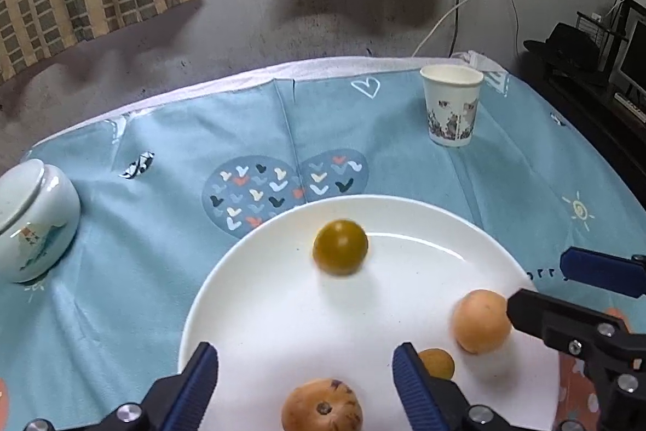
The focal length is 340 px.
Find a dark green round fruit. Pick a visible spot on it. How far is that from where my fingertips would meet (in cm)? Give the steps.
Where the fingertips would meet: pixel (302, 347), depth ≈ 13.1 cm
Dark green round fruit: pixel (340, 247), depth ≈ 23.3 cm
Ahead = object depth - fingertip depth = 23.3 - 13.1 = 10.2 cm
Right of the fingertips ≈ 2.6 cm
Down from the fingertips ≈ -4.3 cm
Total distance = √(ahead² + right² + down²) = √(10.2² + 2.6² + (-4.3)²) = 11.4 cm
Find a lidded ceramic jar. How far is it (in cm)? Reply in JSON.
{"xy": [26, 220], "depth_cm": 23.7}
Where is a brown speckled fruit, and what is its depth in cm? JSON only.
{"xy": [322, 414], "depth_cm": 16.9}
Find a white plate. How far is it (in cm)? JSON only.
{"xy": [249, 307], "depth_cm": 23.8}
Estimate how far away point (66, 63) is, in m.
0.661
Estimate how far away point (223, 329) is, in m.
0.223
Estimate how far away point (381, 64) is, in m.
0.451
